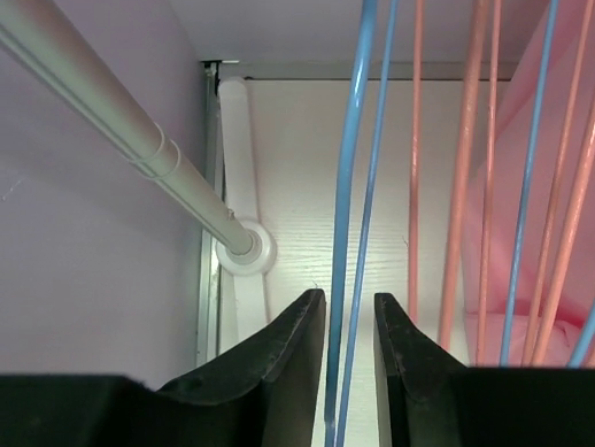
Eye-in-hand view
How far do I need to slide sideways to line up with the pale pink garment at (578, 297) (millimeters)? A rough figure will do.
Right 189 mm
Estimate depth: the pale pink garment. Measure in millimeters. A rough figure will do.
382 mm
